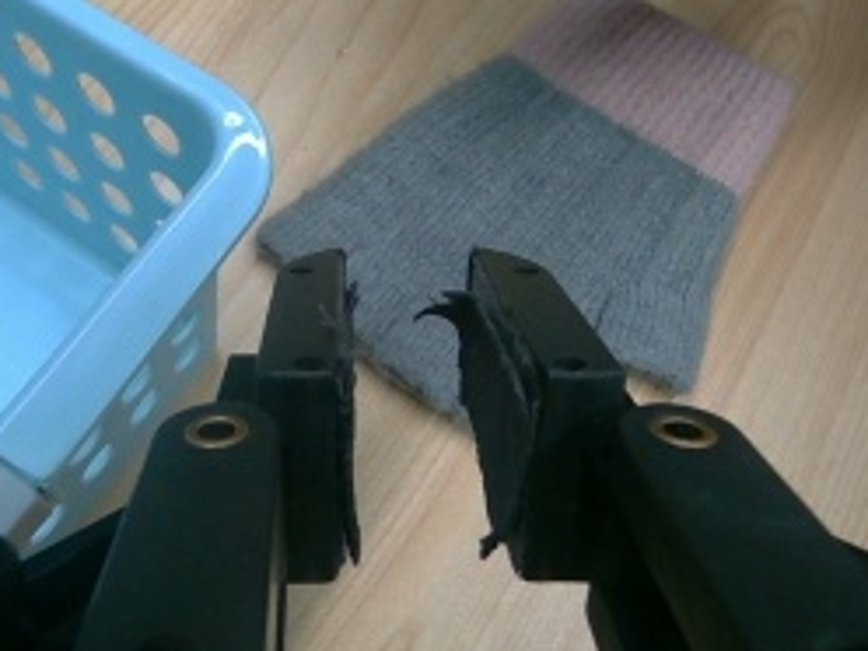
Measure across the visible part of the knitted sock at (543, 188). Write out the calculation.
Actual size ≈ 10.8 cm
Opposite edges: (461, 81), (692, 381)
Size in pixels = sqrt((692 - 461)^2 + (381 - 81)^2) = 379 px
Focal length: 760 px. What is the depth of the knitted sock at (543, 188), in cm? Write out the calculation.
Depth = focal length * actual size / size in pixels = 760 * 10.8 / 379 = 21.7 cm
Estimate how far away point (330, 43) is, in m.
0.242
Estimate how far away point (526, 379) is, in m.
0.085
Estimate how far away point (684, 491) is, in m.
0.066
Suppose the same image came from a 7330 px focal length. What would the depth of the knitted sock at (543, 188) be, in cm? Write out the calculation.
Depth = focal length * actual size / size in pixels = 7330 * 10.8 / 379 = 208.9 cm
